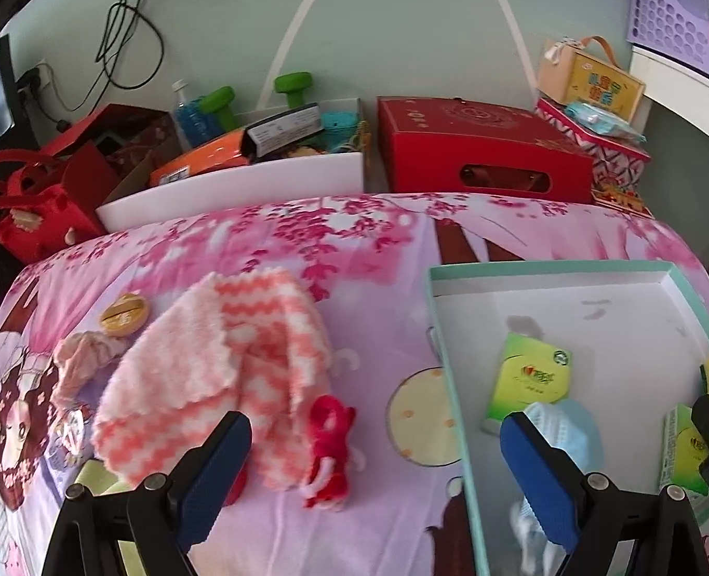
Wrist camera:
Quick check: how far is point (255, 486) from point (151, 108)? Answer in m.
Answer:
0.746 m.
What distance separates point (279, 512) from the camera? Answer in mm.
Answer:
141 mm.
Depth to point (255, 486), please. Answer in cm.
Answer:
15.2 cm.
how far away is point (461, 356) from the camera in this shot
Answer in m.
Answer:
0.203 m.
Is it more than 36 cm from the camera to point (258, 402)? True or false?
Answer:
False.
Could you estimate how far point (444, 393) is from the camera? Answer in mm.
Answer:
189 mm.
